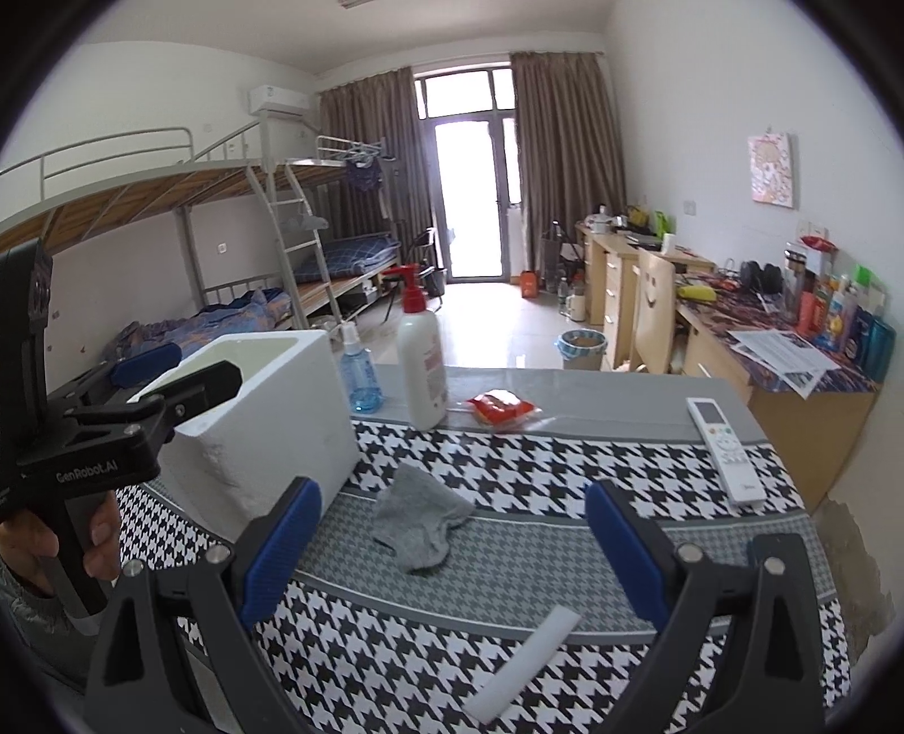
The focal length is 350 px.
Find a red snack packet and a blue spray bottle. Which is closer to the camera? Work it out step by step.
Red snack packet: at (500, 410), depth: about 41.5 cm
Blue spray bottle: at (359, 376), depth: about 46.5 cm
Compare the depths: 41.5 < 46.5
Closer to the camera: red snack packet
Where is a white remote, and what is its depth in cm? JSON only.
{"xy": [726, 449], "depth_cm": 30.0}
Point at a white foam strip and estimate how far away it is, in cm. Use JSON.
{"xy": [523, 658], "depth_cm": 17.9}
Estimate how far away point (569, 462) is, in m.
0.36
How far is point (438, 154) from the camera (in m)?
3.31
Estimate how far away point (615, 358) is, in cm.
178.7
